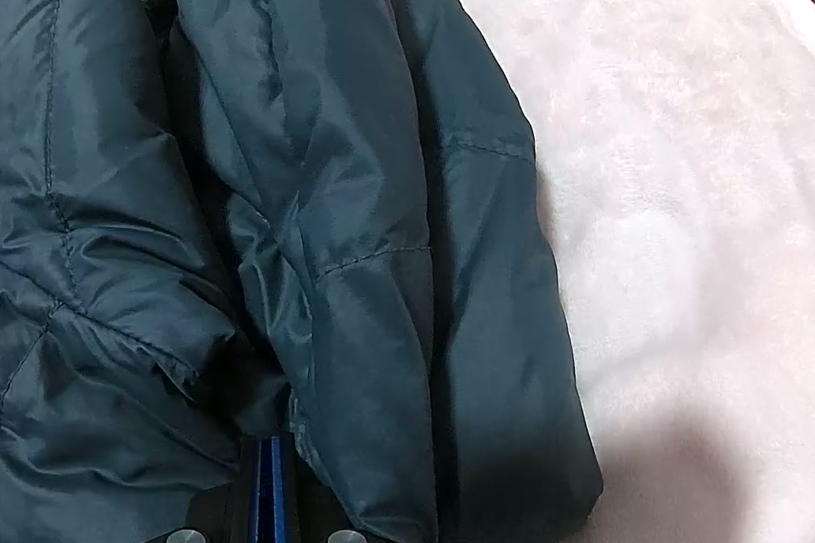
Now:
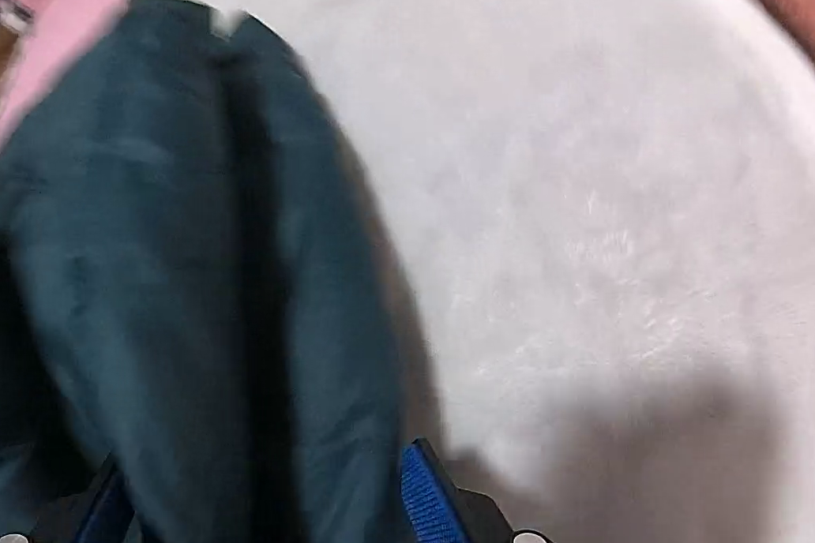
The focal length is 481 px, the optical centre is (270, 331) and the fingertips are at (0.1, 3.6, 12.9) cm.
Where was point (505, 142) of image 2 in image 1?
[582, 6]
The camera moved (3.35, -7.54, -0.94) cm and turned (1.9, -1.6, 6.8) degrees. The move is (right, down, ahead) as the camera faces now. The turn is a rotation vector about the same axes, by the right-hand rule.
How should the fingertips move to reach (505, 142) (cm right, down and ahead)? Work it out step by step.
In image 1: (582, 6)
Lens distortion: too large to triangulate
Estimated depth ≈ 14.3 cm
Right of the camera ≈ 8.1 cm
Down from the camera ≈ -6.5 cm
From the fingertips = (right, down, depth) - fingertips = (8.1, -6.5, 14.3) - (0.1, 3.6, 12.9) = (8.0, -10.1, 1.4) cm
Between the fingers? no
